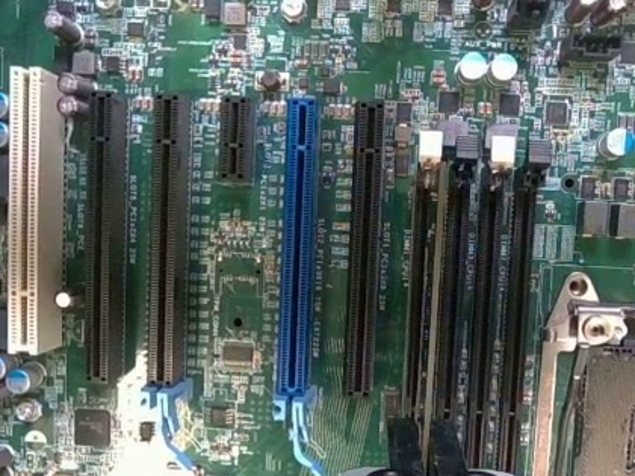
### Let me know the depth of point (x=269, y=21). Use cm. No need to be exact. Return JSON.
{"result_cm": 19}

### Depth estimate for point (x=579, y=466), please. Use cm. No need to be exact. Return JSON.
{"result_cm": 18}

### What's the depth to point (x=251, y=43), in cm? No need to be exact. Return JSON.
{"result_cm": 19}

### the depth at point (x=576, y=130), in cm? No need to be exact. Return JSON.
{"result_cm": 18}

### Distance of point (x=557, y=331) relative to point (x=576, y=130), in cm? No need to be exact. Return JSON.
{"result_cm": 6}

